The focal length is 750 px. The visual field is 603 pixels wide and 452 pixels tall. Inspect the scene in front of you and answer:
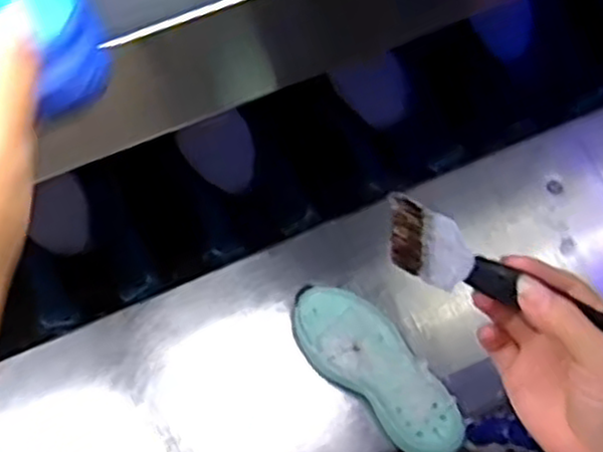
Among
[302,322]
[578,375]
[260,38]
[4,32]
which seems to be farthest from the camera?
[260,38]

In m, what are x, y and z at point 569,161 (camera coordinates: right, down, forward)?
(0.287, -0.068, 0.835)

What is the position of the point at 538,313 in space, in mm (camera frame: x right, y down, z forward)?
(117, 44, 380)

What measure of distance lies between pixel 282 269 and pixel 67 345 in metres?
0.224

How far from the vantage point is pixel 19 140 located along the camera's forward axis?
27.5 cm

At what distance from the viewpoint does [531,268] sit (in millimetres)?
395

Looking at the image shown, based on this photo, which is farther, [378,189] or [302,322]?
[378,189]

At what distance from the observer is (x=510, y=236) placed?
30.93 inches

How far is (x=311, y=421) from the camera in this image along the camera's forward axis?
2.355ft

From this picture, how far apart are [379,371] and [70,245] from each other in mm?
342

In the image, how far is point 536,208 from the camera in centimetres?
80.6

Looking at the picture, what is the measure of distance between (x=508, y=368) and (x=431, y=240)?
101 millimetres

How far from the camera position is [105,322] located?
0.726 metres

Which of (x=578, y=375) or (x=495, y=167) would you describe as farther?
(x=495, y=167)

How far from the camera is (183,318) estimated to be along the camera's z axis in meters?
0.738

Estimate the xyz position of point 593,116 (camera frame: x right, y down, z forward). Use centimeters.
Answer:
(32.0, -11.9, 86.0)

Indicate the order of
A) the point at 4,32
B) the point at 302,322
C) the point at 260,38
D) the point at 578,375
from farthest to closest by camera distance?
the point at 260,38
the point at 302,322
the point at 578,375
the point at 4,32

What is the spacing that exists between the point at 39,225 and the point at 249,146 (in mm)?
235

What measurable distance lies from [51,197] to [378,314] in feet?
1.158

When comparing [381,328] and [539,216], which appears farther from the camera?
[539,216]

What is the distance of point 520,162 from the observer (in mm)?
826

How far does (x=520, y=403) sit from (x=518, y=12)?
1.961 feet

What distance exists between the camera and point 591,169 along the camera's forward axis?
0.838m
